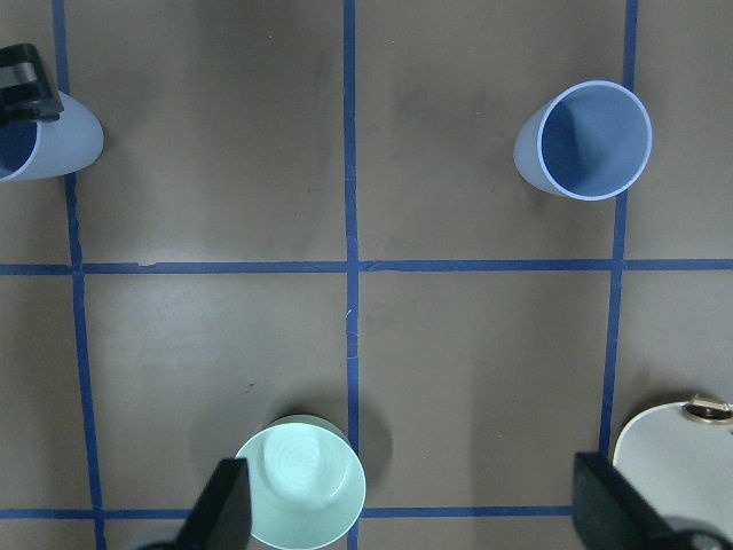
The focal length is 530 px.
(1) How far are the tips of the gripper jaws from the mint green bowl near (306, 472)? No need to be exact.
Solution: 372mm
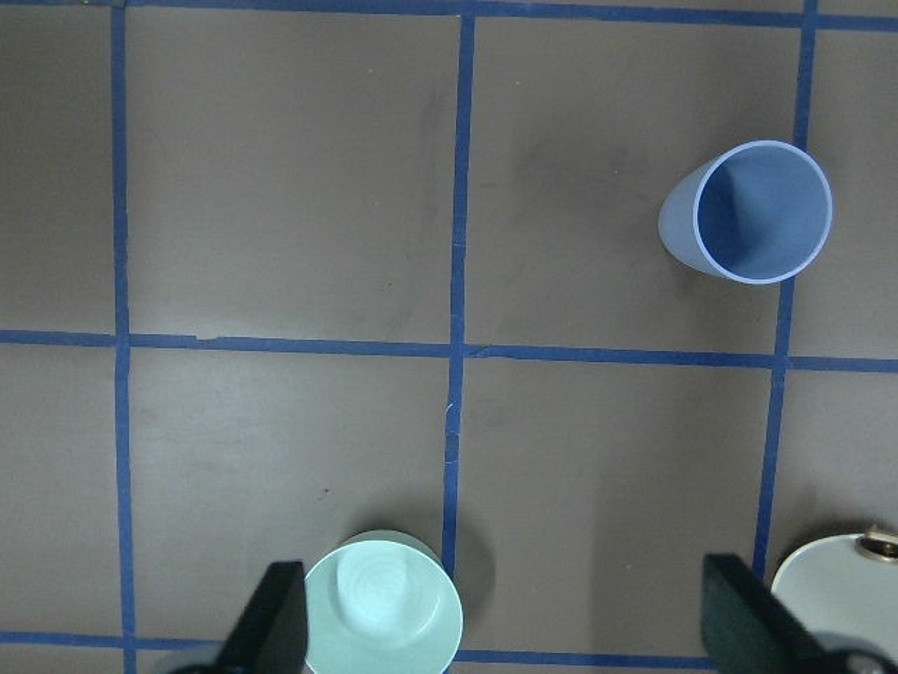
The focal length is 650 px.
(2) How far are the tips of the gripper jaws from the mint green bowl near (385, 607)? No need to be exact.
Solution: 376mm
